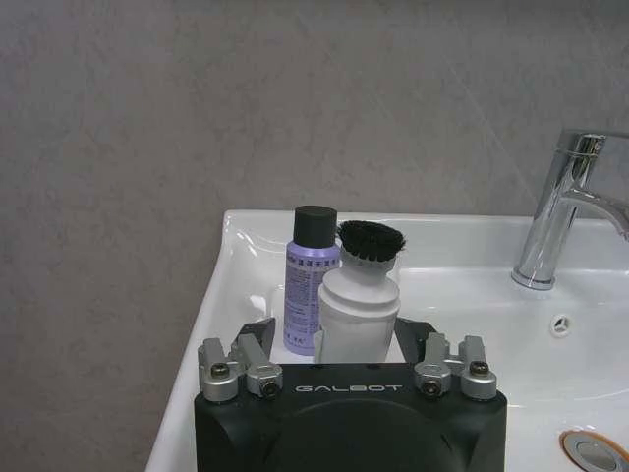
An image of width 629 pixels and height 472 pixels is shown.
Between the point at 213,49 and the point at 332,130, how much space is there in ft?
0.524

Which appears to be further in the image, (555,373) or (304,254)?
(555,373)

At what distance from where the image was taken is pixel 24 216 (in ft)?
1.501

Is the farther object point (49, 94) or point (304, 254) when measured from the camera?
point (49, 94)

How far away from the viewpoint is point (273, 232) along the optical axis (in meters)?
0.465

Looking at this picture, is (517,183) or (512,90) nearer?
(512,90)

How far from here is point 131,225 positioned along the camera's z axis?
0.475m

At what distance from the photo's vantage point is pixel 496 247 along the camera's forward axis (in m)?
0.513

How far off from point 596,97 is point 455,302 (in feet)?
1.072

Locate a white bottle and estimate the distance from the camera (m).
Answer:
(359, 305), 0.172 m

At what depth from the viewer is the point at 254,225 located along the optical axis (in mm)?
463

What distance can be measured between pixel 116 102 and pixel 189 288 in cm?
24.1

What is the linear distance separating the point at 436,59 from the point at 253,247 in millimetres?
310

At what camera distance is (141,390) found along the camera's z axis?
1.827ft

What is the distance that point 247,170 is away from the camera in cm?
46.8

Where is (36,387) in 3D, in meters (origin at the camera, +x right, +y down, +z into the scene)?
(-0.394, 0.206, 0.535)

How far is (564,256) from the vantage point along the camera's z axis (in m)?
0.527

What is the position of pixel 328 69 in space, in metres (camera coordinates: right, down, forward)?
(0.015, -0.199, 0.439)
